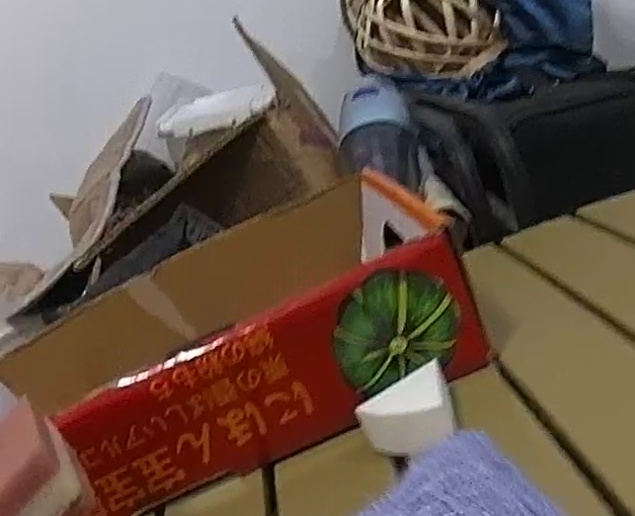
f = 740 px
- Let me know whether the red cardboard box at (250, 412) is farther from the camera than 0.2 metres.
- Yes.
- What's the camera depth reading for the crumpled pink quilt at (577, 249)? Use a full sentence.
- The camera can't see the crumpled pink quilt from here.
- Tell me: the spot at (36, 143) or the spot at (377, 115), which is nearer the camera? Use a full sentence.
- In the comparison between the spot at (36, 143) and the spot at (377, 115), the closer to the camera is the spot at (377, 115).
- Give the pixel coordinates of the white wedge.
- (408, 412)
